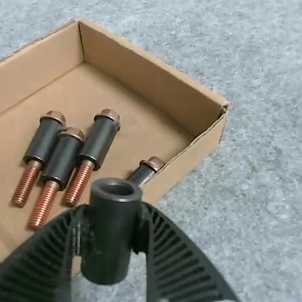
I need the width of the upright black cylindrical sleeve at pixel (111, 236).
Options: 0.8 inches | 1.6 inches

0.8 inches

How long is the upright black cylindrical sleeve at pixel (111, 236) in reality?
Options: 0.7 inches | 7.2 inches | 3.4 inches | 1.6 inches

1.6 inches

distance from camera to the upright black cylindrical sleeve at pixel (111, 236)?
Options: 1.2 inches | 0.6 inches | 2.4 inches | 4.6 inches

4.6 inches

